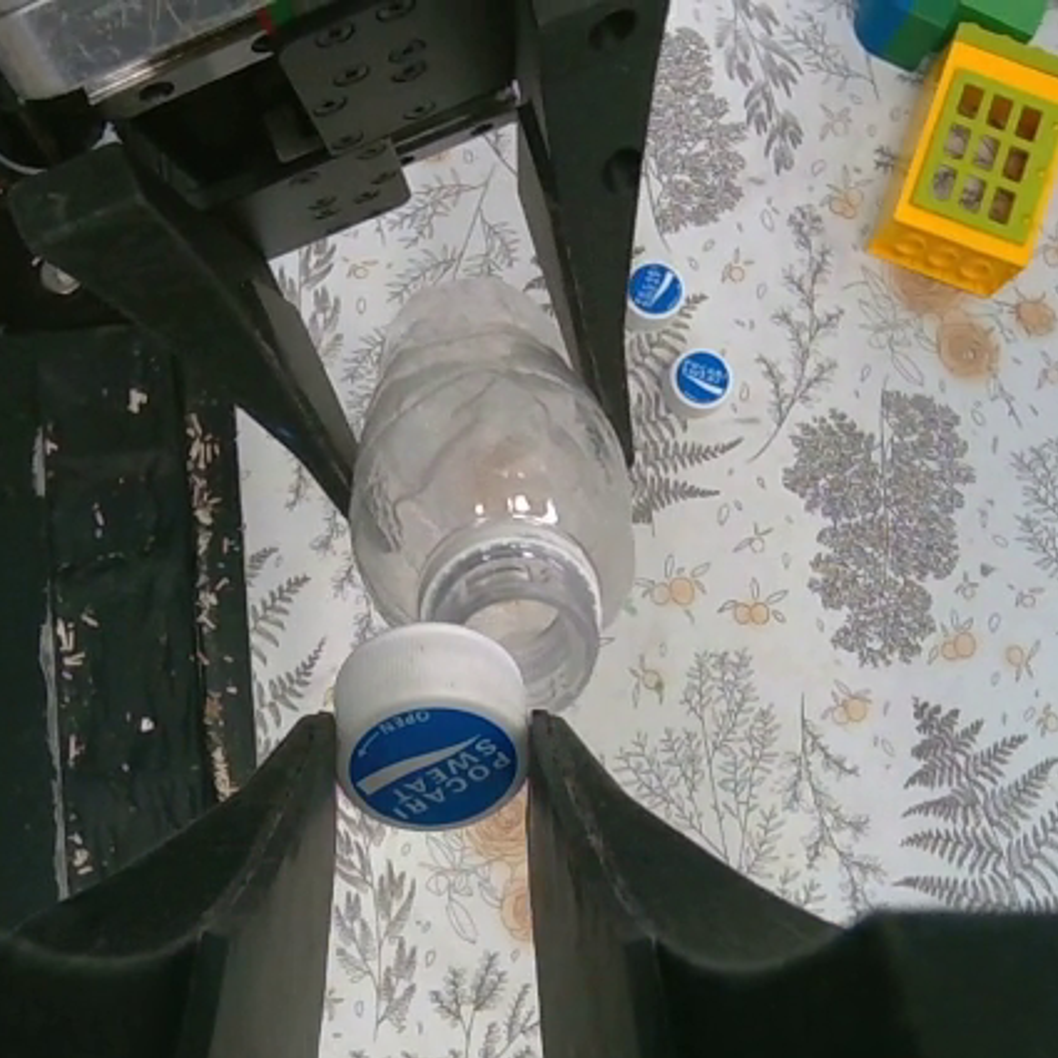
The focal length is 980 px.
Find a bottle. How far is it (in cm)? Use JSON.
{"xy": [491, 499], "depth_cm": 17.6}
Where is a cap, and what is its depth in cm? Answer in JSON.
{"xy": [431, 708], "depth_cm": 13.5}
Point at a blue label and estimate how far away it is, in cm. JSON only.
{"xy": [431, 765], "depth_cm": 14.1}
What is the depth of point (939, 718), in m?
0.441
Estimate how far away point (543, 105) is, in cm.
16.1
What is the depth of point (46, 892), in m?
0.422
